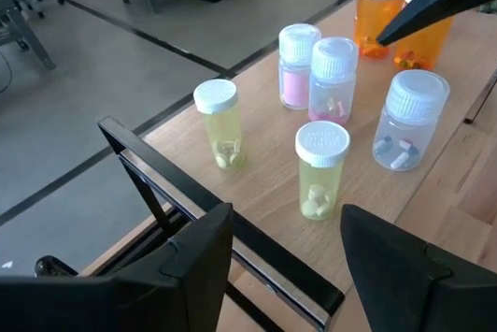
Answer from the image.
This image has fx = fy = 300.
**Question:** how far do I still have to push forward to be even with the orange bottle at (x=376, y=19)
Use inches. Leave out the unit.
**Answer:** 8.4

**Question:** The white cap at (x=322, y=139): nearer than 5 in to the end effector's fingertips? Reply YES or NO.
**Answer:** YES.

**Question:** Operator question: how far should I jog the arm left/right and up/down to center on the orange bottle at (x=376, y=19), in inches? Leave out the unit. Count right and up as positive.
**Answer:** +3.6, +3.5

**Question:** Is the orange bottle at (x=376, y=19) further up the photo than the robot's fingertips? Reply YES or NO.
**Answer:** YES.

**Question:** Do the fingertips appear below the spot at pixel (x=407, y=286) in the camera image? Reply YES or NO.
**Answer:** NO.

